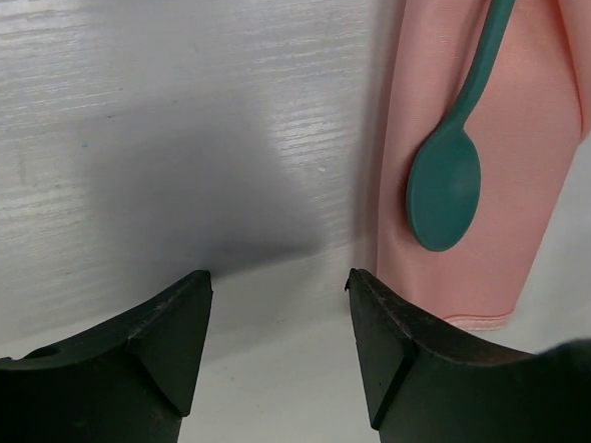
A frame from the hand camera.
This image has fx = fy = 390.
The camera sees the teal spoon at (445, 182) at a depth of 5.7 inches.
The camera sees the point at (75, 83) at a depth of 4.2 inches.
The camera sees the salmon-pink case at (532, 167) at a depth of 6.6 inches.
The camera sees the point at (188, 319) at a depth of 4.5 inches.
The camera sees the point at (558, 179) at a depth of 6.9 inches.
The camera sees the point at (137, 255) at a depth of 5.4 inches.
